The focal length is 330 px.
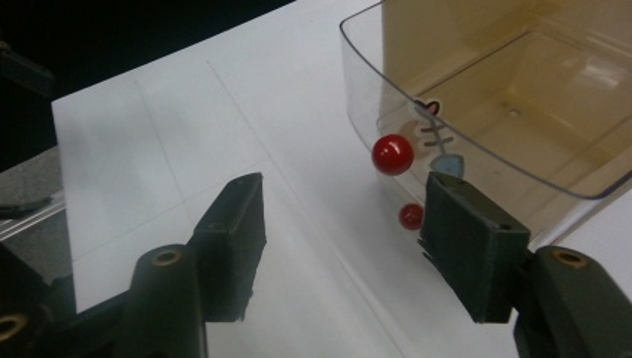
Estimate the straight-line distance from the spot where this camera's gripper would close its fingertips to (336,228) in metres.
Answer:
0.160

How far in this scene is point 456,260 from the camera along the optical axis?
82 millimetres

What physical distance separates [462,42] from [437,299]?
17.6 cm

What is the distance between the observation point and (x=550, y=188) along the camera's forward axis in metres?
0.089

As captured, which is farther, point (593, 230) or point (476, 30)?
point (593, 230)

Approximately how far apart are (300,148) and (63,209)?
1211 millimetres

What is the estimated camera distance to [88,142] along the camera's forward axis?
0.366 metres

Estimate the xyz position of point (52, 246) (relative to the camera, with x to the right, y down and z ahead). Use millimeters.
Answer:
(-870, 226, 1065)

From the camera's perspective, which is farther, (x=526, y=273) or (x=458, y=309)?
(x=458, y=309)

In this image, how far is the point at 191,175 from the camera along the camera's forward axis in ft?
1.052

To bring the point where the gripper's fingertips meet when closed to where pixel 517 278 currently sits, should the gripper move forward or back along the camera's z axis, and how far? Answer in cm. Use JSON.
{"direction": "back", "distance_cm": 4.3}

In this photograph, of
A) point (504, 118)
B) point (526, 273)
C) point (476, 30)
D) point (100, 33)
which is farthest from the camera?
point (100, 33)

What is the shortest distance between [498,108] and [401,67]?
0.502 feet

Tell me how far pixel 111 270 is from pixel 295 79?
27.0 centimetres

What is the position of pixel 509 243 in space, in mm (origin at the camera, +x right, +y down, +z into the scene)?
(41, 14, 68)

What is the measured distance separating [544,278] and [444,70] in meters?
0.188

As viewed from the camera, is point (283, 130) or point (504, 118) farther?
point (283, 130)

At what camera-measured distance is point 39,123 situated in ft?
3.318

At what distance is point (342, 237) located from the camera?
264 mm

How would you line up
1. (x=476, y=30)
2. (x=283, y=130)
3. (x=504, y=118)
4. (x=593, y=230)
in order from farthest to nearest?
1. (x=283, y=130)
2. (x=504, y=118)
3. (x=593, y=230)
4. (x=476, y=30)

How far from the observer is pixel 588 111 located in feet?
0.853

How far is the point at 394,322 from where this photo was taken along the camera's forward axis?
22.3 cm

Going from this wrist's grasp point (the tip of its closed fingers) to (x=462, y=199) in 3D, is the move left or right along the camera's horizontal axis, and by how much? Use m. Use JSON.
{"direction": "right", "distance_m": 0.028}

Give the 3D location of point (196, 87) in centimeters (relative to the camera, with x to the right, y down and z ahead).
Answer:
(-14.7, -11.2, 39.7)

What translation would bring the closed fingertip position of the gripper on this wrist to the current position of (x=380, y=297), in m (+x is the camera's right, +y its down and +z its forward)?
(0.038, 0.079, 0.121)

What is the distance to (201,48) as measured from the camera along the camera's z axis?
1.457 feet

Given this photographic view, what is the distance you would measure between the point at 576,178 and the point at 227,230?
0.939ft
